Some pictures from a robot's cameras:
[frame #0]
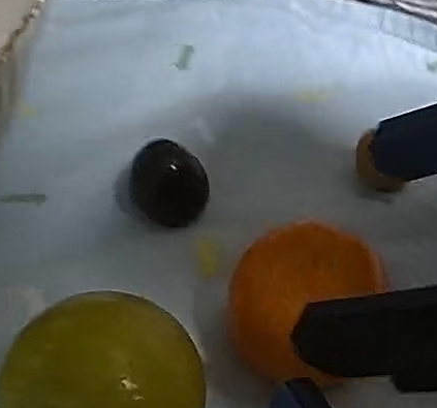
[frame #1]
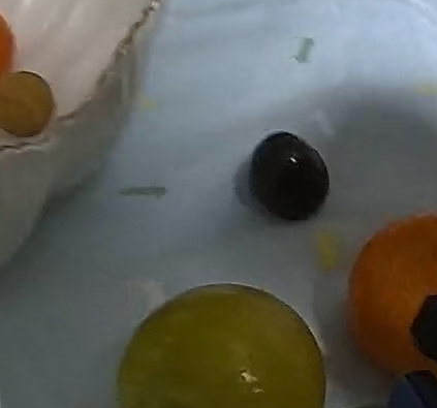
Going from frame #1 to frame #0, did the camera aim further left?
no
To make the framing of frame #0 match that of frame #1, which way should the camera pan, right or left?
left
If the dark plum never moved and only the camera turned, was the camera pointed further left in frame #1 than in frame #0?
yes
